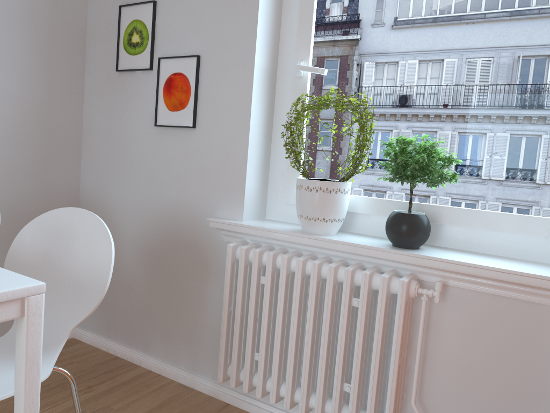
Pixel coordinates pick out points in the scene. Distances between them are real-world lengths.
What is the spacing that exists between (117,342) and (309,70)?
5.50 feet

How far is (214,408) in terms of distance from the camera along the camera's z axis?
204cm

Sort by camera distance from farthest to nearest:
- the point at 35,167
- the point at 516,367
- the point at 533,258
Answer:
1. the point at 35,167
2. the point at 533,258
3. the point at 516,367

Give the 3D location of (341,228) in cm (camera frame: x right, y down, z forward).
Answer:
(34, 11, 199)

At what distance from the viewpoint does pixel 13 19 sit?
2.21 meters

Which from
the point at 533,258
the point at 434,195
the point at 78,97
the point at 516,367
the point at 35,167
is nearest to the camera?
the point at 516,367

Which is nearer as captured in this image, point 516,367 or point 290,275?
point 516,367

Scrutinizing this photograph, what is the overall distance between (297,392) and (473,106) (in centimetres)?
123

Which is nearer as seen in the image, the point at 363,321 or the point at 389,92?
the point at 363,321

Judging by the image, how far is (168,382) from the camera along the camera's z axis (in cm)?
223

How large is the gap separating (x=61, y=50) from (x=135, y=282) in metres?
1.24

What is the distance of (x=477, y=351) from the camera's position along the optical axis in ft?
5.09

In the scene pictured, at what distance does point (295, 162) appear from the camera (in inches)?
75.1

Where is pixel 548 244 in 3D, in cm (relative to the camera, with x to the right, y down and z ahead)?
(96, 14, 159)

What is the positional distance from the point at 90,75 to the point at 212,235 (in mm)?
1154

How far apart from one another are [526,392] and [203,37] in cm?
182

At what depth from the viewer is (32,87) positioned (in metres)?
2.32

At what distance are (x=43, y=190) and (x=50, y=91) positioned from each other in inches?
19.8

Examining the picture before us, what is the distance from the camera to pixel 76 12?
8.12 ft

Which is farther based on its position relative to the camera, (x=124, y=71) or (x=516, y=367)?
(x=124, y=71)

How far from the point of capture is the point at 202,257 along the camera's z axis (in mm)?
2164

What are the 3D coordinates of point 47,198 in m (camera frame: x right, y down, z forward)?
(-1.10, -0.01, 2.46)

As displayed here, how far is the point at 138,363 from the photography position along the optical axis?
239 centimetres
